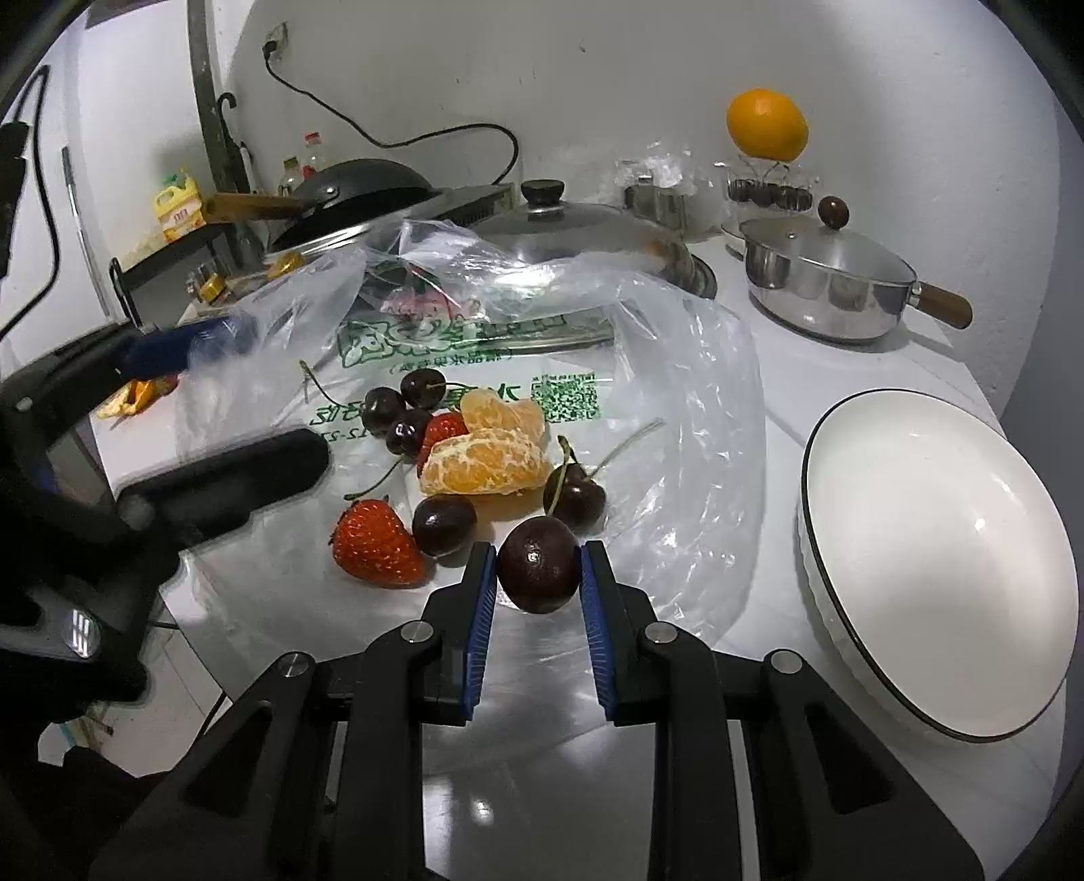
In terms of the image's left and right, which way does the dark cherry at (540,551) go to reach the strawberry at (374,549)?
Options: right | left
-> left
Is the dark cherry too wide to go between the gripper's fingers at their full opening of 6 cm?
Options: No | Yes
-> No
